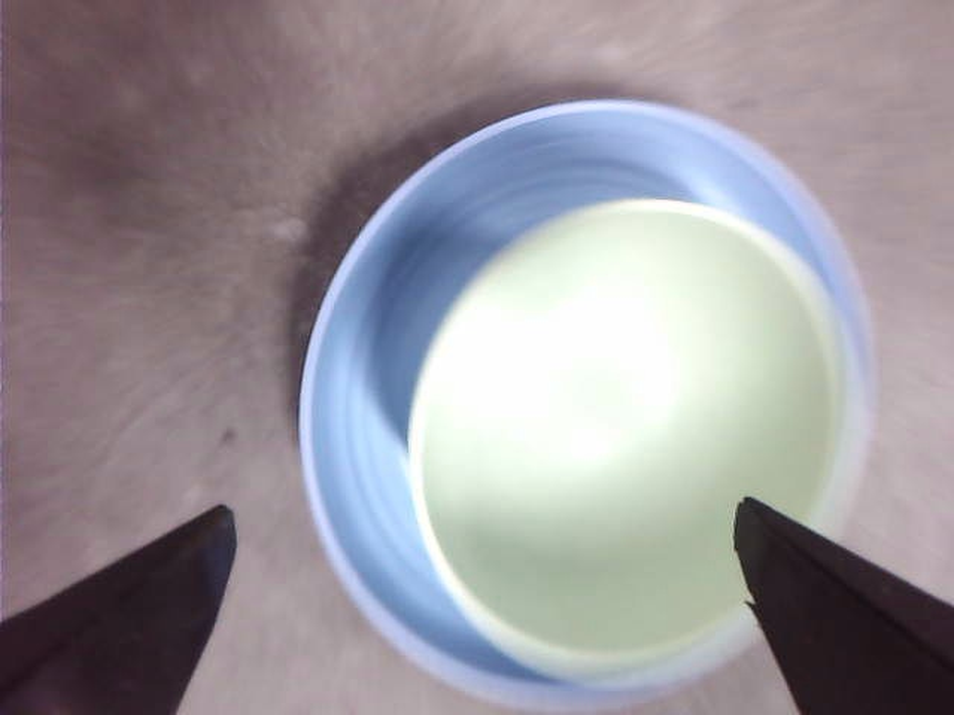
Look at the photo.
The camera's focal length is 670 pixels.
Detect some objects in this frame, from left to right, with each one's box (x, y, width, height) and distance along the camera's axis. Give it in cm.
- blue bowl: [300, 100, 572, 609]; 21.8 cm
- light green cup: [410, 200, 438, 484]; 24.5 cm

